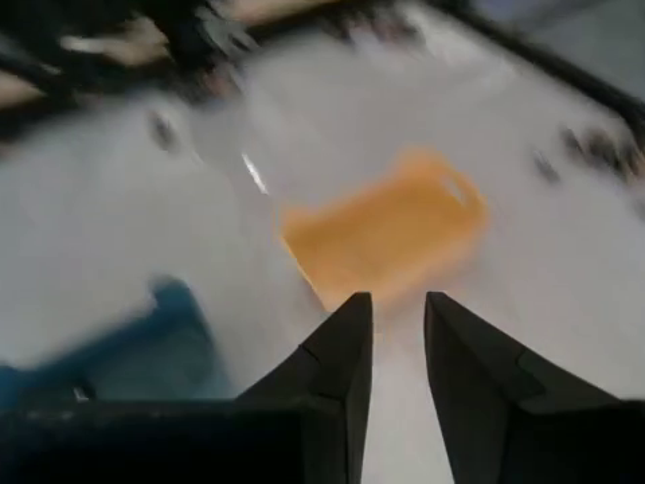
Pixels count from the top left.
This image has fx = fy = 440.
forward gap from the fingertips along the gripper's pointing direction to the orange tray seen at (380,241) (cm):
27.5
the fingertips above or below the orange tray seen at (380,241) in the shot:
below
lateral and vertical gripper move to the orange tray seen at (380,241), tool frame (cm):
right: 0.8, down: 8.3
